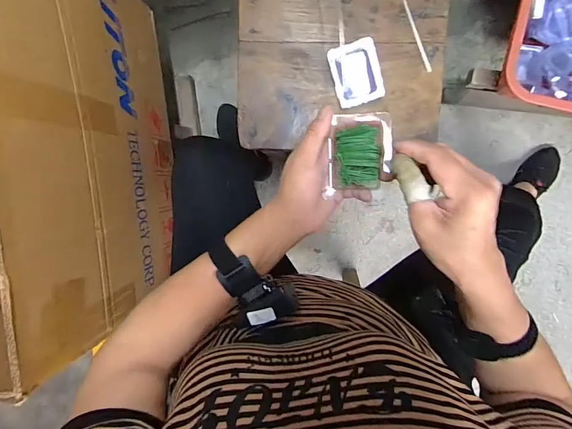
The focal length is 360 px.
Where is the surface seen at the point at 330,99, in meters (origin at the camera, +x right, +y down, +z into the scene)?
(0.069, -0.178, 0.557)

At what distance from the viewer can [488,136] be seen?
0.995 meters

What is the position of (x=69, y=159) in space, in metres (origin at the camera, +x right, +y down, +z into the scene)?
(-0.273, -0.070, 0.454)

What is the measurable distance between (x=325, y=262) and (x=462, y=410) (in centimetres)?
80.0

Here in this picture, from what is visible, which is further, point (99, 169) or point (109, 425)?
point (99, 169)

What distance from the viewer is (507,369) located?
0.361 meters

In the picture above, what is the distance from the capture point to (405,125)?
0.554 metres

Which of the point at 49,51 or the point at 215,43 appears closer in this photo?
the point at 49,51

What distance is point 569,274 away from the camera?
1.069m

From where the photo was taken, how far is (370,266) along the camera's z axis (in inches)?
42.27

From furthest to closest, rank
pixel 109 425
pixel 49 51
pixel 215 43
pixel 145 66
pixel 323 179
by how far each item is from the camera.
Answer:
1. pixel 215 43
2. pixel 145 66
3. pixel 49 51
4. pixel 323 179
5. pixel 109 425

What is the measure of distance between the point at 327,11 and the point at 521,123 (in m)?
0.727

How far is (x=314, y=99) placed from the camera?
56.5 centimetres

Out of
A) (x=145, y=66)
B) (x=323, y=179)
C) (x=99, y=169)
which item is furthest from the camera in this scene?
(x=145, y=66)

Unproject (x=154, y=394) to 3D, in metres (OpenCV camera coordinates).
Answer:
(-0.113, 0.154, 0.307)

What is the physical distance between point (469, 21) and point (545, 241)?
673mm

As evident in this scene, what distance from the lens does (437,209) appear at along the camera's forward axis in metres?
0.280

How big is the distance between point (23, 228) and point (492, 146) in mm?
1080

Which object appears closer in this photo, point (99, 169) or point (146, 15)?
point (99, 169)

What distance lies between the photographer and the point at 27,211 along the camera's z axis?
38.2 centimetres

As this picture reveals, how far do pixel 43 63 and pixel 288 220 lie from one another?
1.172 feet

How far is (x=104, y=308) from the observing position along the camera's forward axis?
503 millimetres

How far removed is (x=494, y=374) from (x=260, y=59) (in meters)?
0.516
